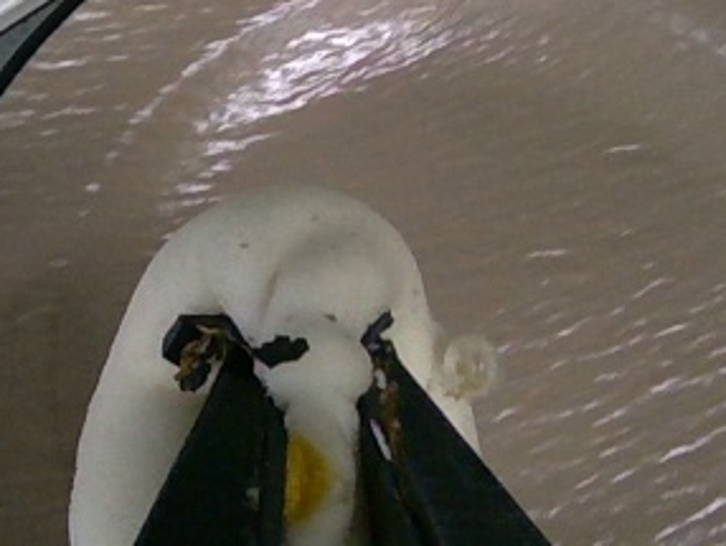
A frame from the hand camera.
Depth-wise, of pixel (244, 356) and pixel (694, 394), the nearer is pixel (244, 356).
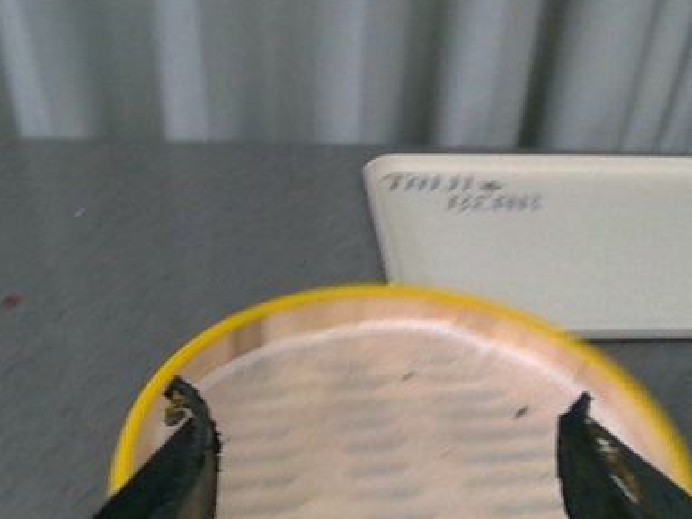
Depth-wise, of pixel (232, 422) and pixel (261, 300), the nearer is pixel (232, 422).
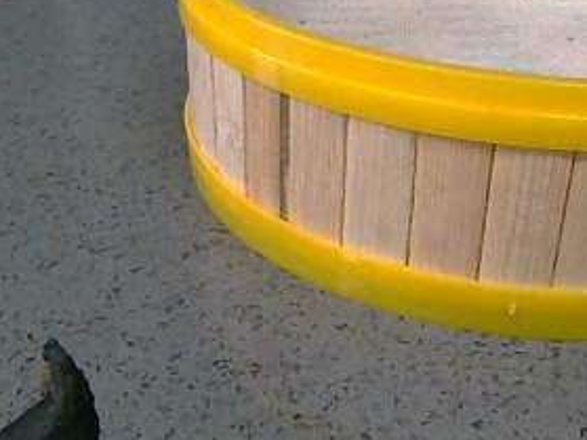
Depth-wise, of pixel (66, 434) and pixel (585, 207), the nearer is pixel (66, 434).
